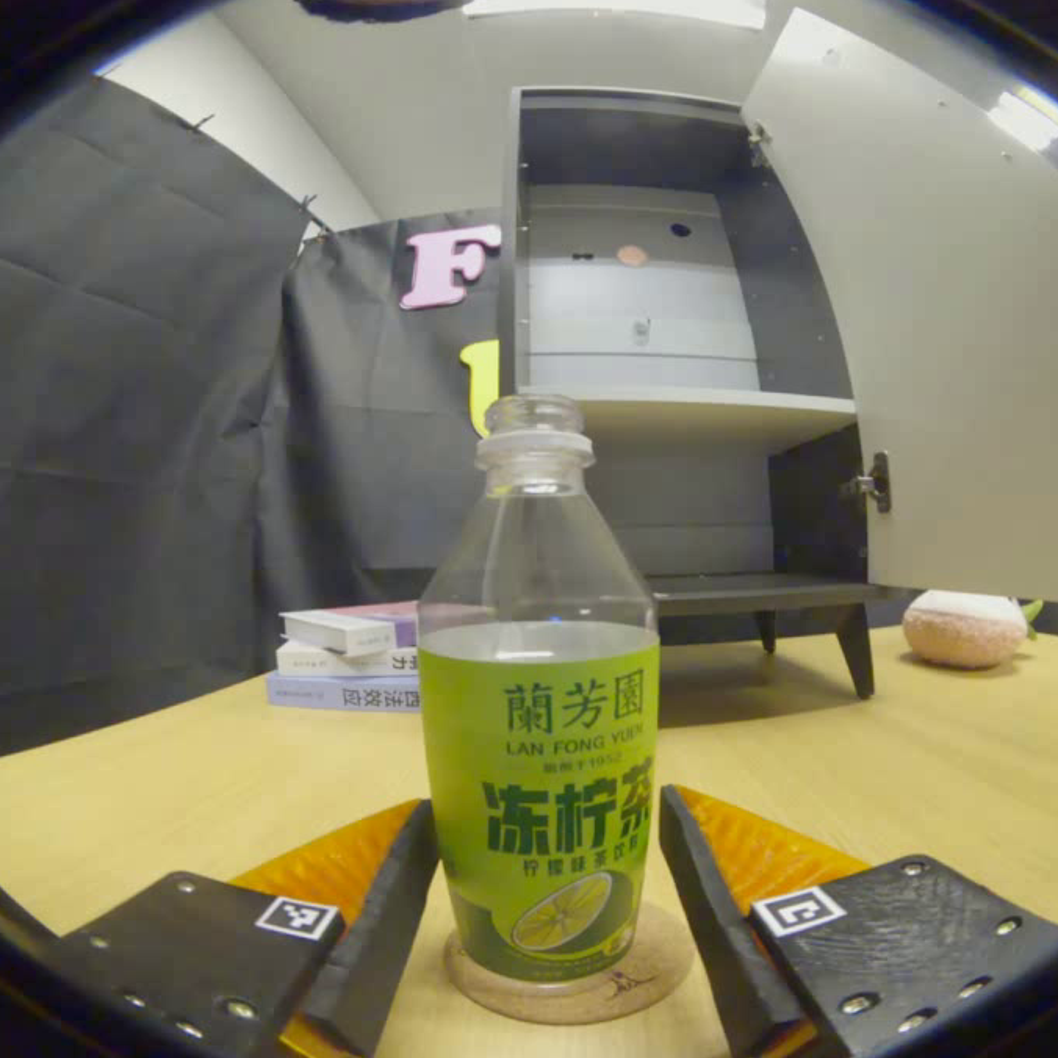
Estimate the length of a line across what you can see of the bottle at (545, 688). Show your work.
Actual size ≈ 4.8 cm
Opposite edges: (421, 688), (658, 688)
Size in pixels = 658 - 421 = 237 px
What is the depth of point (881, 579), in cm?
21.3
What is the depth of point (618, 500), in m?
0.37
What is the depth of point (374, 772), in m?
0.19
